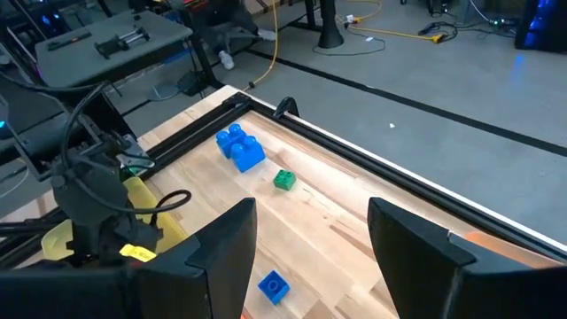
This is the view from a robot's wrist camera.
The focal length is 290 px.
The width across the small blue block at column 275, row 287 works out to 38 millimeters.
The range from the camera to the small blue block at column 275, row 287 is 416 millimeters.
